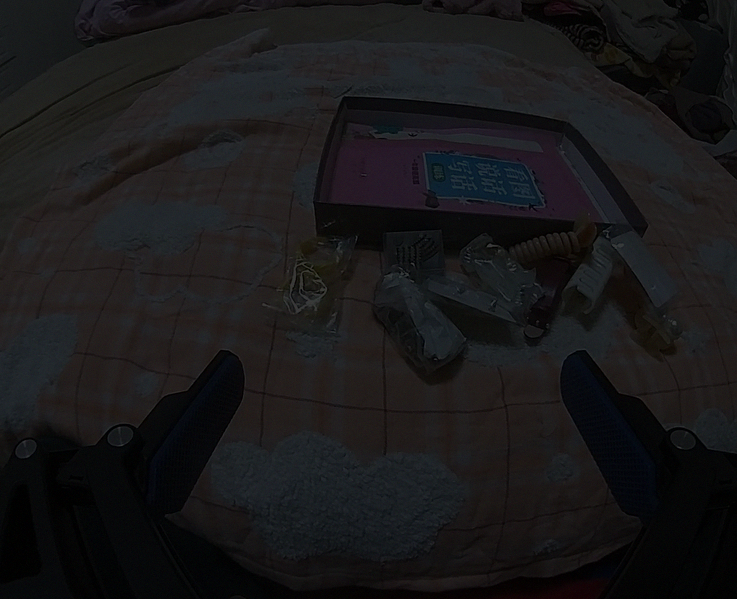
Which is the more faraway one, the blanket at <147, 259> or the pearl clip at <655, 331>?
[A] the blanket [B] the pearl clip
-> A
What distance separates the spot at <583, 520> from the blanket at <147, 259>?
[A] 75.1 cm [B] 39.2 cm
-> B
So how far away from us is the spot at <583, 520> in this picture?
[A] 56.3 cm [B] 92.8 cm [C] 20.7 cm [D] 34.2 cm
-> C
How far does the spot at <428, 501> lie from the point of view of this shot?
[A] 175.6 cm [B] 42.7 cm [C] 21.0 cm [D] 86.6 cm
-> C
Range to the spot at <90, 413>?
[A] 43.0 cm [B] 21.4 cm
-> B
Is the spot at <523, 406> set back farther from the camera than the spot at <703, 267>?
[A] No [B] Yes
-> A
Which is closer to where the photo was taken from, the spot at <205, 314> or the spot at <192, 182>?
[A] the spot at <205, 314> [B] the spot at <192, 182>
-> A
